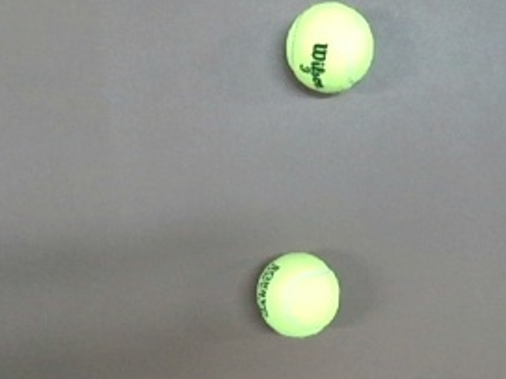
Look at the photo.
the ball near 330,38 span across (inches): 2.5
